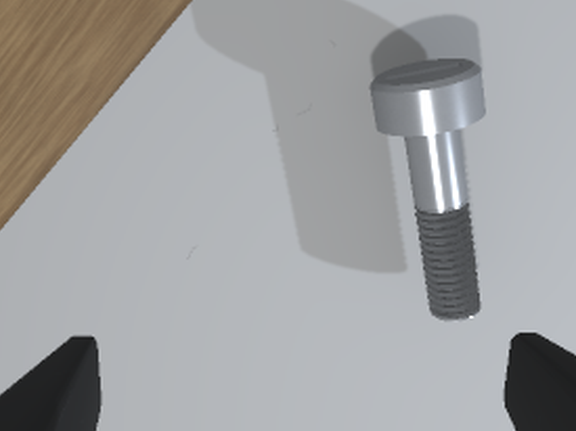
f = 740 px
Find the depth of the bolt at pixel (436, 170). In inches, please. Use a full sentence.

In this image, the depth of the bolt at pixel (436, 170) is roughly 8.3 in.

Does point (126, 402) fall at a range of less than 20 in from the camera? (yes/no)

Yes.

Can you tell if point (82, 93) is closer to the camera than point (430, 390)? (yes/no)

Yes.

For this image, determine the depth of point (313, 333). In inches, please. Tell me briefly.

Point (313, 333) appears at a camera distance of 10.0 in.

i need the depth for point (15, 369)
In inches, please. Tell me briefly.

The camera's distance to point (15, 369) comes out to 10.2 in.

